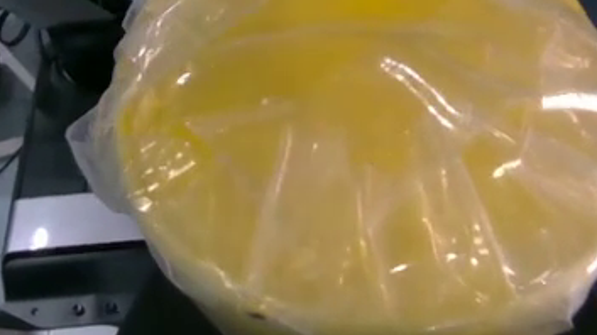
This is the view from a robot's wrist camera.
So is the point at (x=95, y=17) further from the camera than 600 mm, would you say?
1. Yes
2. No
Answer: 2.
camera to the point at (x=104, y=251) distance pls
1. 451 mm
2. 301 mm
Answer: 1.
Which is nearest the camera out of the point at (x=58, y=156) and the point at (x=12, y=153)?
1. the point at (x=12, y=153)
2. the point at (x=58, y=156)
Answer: 2.
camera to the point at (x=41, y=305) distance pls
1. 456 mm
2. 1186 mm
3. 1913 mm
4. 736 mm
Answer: 1.
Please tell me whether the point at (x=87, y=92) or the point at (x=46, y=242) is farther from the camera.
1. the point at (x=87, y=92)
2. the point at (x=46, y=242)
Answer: 1.
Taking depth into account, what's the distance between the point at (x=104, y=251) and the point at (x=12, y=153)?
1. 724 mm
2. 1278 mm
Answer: 2.
